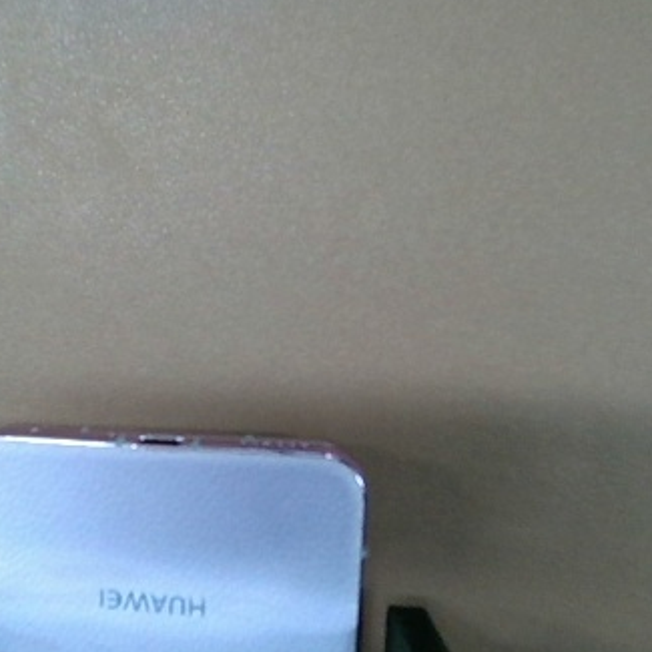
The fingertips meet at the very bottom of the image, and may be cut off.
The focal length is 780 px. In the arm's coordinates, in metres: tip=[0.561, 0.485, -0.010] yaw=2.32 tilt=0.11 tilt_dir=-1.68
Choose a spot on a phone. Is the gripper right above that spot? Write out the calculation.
Phone: at (157, 628)
Spot straight below the gripper: (164, 624)
Gap right in the picture ≈ 0.001 m
Gap up in the picture ≈ 0.009 m
Picture right, in the arm's axes = (cos(yaw), sin(yaw)) = (cos(2.32), sin(2.32)) = (-0.681, 0.732)
Picture up, in the arm's axes = (-sin(yaw), cos(yaw)) = (-0.732, -0.681)
Move = gap right * picture right + gap up * picture up = 0.001 * (-0.681, 0.732) + 0.009 * (-0.732, -0.681) = (-0.007, -0.005) m
Goal = tip + move = (0.561, 0.485) + (-0.007, -0.005) = (0.554, 0.480) m
Length of the move = sqrt((-0.007)^2 + (-0.005)^2) = 0.009 m
Lined up (within 0.02 m)? 0.009 < 0.02, so yes
